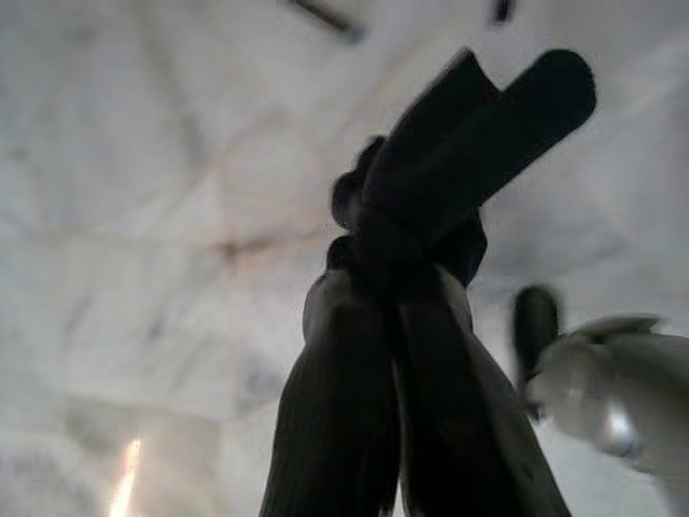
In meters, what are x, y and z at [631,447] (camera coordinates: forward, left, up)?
(0.258, -0.171, -0.115)

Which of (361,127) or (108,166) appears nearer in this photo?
(361,127)

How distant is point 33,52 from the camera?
0.842m

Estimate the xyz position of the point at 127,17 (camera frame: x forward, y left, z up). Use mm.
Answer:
(803, 409, 445)

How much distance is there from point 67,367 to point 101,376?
8.4cm

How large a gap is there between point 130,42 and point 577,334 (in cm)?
88.1

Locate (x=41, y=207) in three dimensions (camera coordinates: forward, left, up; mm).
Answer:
(869, 617, 99)

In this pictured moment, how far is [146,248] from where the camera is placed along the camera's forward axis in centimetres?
81.2

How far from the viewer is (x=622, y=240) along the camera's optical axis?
22.81 inches

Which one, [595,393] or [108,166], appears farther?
[108,166]

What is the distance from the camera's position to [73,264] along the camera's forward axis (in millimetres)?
860

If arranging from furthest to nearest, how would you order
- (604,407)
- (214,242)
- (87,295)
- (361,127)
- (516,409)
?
(87,295), (214,242), (361,127), (604,407), (516,409)

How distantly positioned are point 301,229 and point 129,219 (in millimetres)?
371

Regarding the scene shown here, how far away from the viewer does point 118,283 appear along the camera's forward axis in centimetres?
83.5

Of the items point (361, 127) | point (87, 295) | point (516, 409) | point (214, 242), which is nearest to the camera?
point (516, 409)

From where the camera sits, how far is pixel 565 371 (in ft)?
1.024

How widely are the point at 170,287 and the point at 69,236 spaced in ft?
0.841

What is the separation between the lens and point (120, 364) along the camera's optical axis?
2.777 ft

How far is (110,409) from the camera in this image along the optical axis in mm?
863

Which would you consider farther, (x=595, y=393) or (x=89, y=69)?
(x=89, y=69)

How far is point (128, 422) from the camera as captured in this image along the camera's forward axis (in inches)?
33.70

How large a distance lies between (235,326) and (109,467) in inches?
17.68

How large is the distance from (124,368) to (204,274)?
0.908 feet
